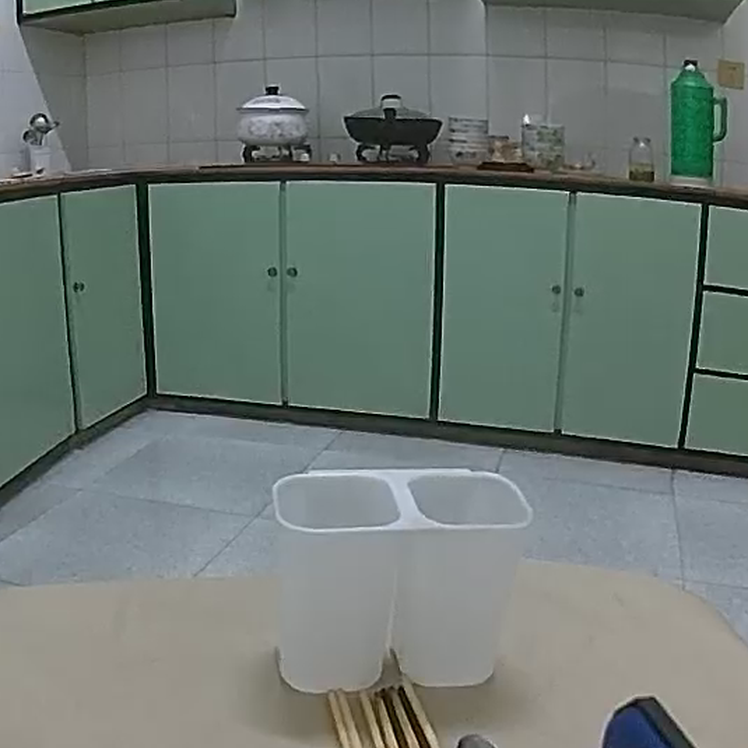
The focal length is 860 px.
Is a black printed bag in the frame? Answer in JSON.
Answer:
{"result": false}
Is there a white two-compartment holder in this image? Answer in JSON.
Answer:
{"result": true}
